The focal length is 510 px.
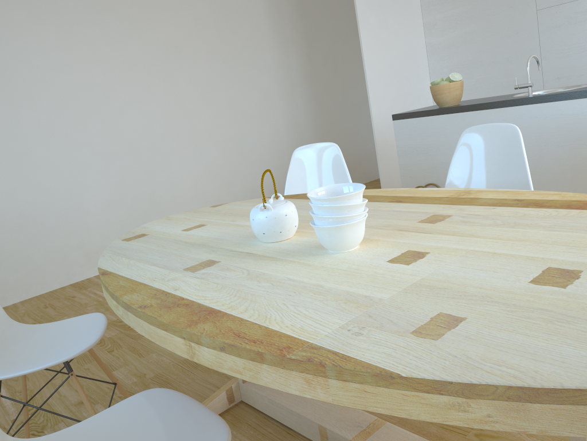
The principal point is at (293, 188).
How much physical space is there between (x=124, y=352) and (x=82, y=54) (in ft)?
8.71

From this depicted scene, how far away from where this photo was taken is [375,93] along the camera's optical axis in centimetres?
458

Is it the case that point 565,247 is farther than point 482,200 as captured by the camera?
No

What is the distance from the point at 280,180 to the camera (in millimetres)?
5623

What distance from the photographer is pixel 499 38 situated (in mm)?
4518

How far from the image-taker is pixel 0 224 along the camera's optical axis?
3.85 m

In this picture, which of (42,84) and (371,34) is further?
(371,34)

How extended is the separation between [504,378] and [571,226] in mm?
680

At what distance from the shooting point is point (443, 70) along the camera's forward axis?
197 inches

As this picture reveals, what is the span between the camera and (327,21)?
6.07 m

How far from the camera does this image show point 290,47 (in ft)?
18.7

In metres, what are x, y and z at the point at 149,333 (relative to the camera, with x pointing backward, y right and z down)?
(-1.12, -0.32, 0.32)

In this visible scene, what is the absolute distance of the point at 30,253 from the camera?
13.1 ft

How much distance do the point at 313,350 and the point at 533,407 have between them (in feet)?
1.05

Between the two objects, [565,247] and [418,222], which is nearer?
[565,247]

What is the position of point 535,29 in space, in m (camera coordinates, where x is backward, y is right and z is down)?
(-4.28, 2.04, -1.34)

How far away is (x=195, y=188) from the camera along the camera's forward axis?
4.93 metres

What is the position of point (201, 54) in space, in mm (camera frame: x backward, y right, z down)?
(-4963, -900, -1310)

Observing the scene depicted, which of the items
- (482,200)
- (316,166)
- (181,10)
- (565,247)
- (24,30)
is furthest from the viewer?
(181,10)

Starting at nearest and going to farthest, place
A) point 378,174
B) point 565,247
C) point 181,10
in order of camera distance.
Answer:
point 565,247
point 181,10
point 378,174

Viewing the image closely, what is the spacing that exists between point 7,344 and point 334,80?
16.4 ft

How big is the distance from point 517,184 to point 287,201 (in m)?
1.05

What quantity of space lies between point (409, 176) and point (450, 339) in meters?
2.68
